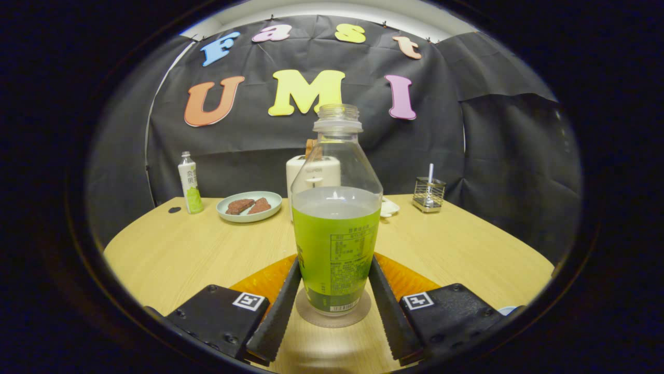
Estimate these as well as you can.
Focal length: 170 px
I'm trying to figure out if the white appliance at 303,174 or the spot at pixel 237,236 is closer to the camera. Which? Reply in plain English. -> Between the white appliance at 303,174 and the spot at pixel 237,236, the one that comes first in depth is the white appliance at 303,174.
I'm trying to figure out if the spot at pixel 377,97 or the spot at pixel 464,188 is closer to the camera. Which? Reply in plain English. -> Between the spot at pixel 377,97 and the spot at pixel 464,188, the one that comes first in depth is the spot at pixel 377,97.
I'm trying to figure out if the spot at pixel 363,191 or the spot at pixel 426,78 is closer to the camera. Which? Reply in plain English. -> Between the spot at pixel 363,191 and the spot at pixel 426,78, the one that comes first in depth is the spot at pixel 363,191.
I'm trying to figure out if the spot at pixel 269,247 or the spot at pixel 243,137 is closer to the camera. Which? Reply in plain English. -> Between the spot at pixel 269,247 and the spot at pixel 243,137, the one that comes first in depth is the spot at pixel 269,247.
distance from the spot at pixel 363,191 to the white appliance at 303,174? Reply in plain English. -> Going straight from the spot at pixel 363,191 to the white appliance at 303,174 covers 3.9cm.
